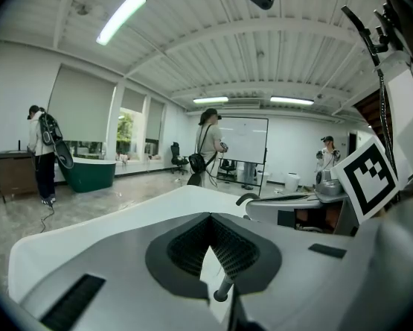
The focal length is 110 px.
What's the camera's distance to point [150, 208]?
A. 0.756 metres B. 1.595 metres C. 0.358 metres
A

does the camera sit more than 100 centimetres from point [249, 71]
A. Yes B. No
A

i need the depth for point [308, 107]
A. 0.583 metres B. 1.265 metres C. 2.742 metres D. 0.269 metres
C

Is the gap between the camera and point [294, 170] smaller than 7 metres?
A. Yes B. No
A

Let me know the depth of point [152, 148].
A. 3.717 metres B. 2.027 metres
A

